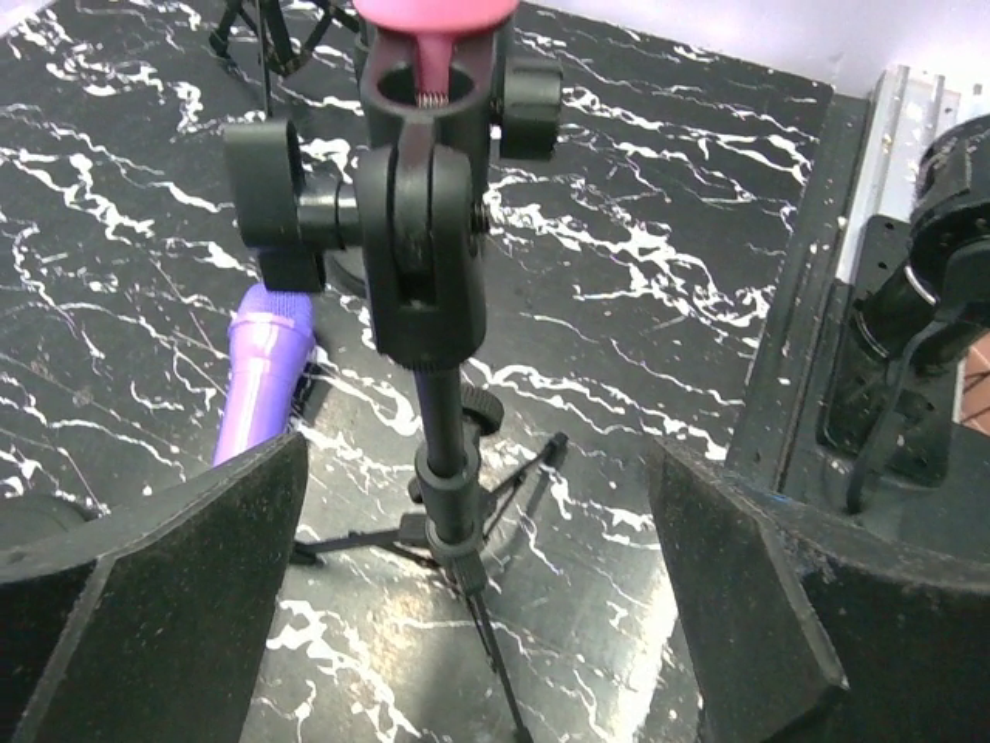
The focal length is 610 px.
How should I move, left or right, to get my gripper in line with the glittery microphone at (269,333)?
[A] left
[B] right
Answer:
A
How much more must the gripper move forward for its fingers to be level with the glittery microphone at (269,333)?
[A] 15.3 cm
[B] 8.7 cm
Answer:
A
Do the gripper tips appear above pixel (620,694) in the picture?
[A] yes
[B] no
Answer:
A
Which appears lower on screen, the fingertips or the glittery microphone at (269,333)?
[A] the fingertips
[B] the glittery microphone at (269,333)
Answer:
A
